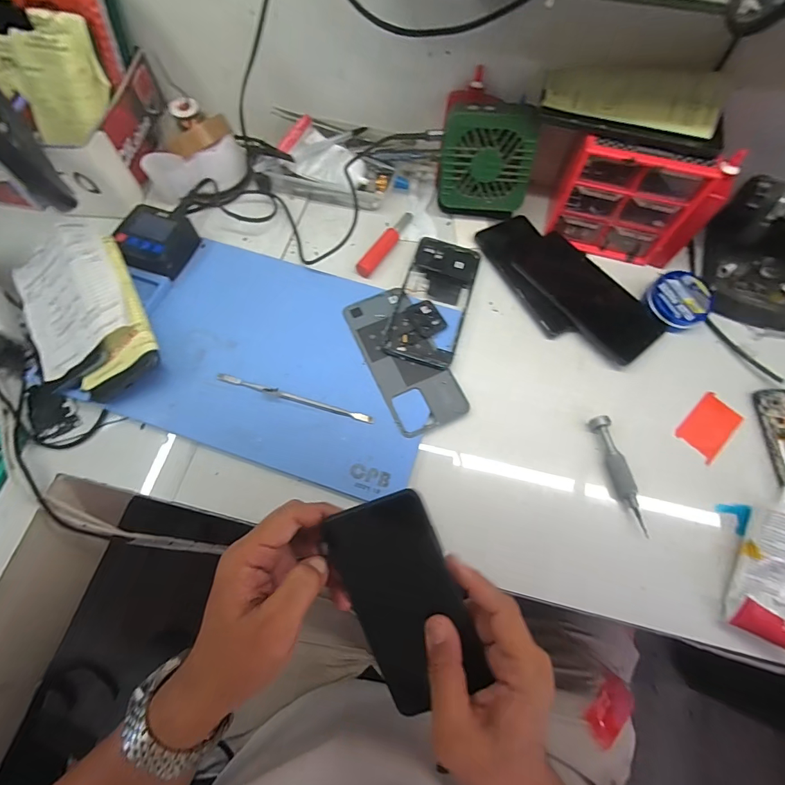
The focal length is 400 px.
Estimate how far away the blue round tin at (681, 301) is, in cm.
42.9
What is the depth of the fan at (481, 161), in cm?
44.7
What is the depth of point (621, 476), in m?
0.36
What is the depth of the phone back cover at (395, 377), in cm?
41.0
